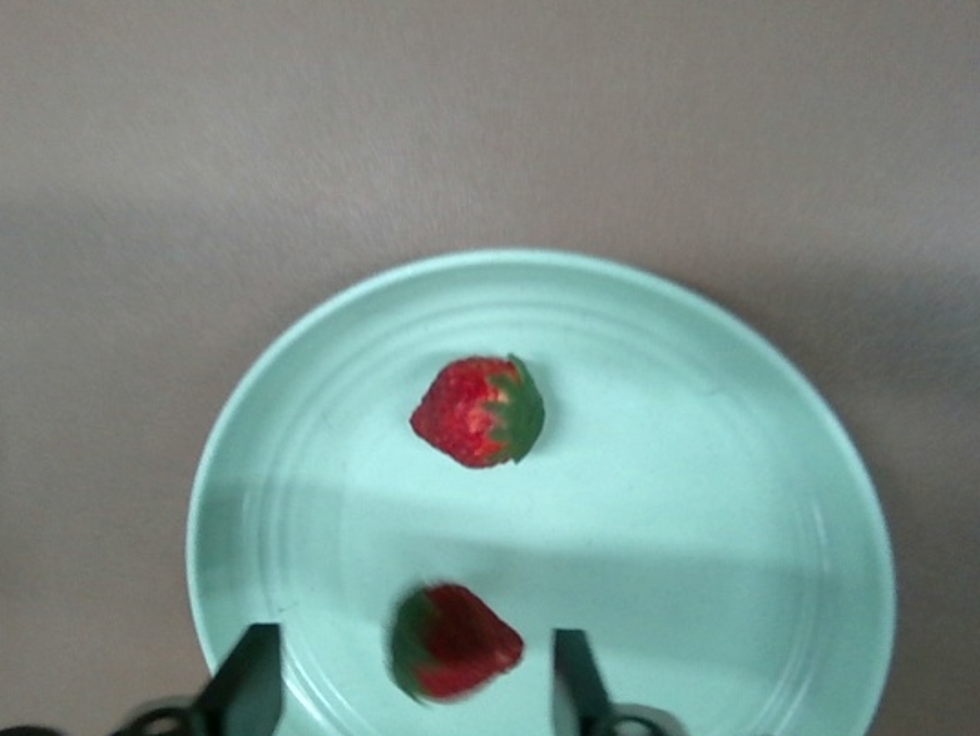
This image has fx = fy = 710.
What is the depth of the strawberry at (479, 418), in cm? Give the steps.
Actual size: about 3.2 cm
Opposite edges: (455, 457), (517, 358)
Size in the image = sqrt((517 - 455)^2 + (457 - 358)^2) = 117 px
Distance from the camera = focal length * actual size / size in the image = 710 * 3.2 / 117 = 19.4 cm
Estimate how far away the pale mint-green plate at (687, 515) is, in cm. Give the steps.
Actual size: about 19.4 cm
Opposite edges: (195, 621), (858, 460)
Size in the image = sqrt((858 - 195)^2 + (621 - 460)^2) = 682 px
Distance from the camera = focal length * actual size / size in the image = 710 * 19.4 / 682 = 20.2 cm
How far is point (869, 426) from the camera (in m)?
0.196
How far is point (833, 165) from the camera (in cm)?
18.4
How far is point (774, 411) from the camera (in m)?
0.183
